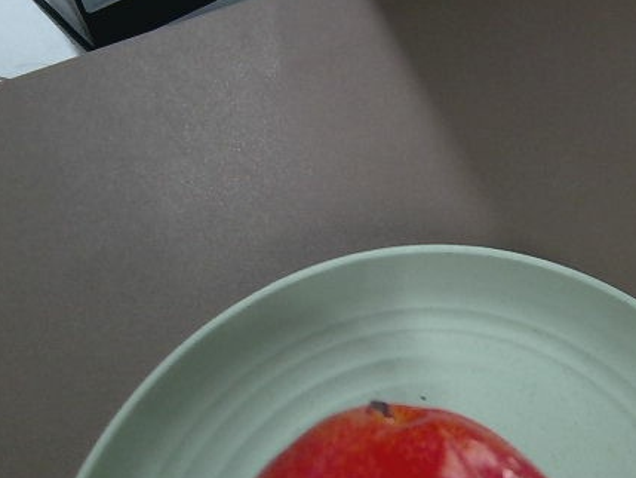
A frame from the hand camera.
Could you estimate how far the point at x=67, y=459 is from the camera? ~22.0 cm
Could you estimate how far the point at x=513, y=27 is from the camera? ~27.6 cm
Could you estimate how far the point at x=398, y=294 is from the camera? ~22.3 cm
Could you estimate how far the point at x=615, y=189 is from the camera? ~25.7 cm
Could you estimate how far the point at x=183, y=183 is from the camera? ~24.9 cm
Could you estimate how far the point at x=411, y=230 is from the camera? ~24.8 cm
